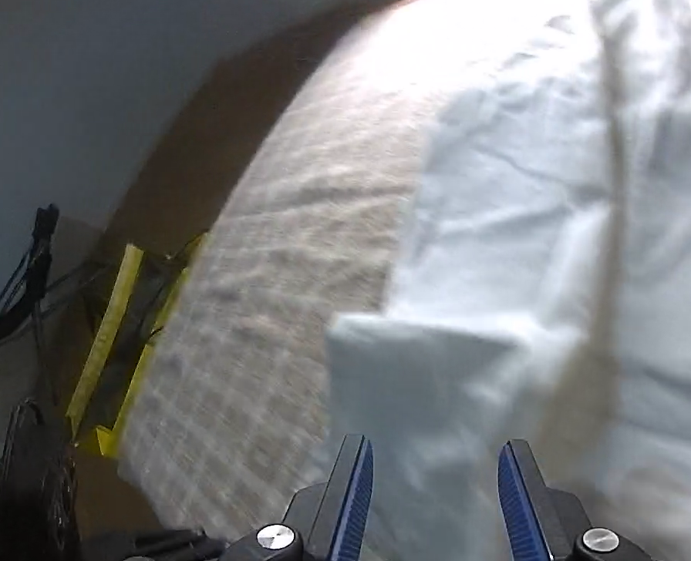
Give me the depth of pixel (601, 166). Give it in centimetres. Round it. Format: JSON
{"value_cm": 19}

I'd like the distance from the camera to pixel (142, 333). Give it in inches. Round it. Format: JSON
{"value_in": 26}

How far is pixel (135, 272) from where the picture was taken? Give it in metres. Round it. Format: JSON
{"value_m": 0.66}

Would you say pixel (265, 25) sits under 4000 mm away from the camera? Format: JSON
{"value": true}

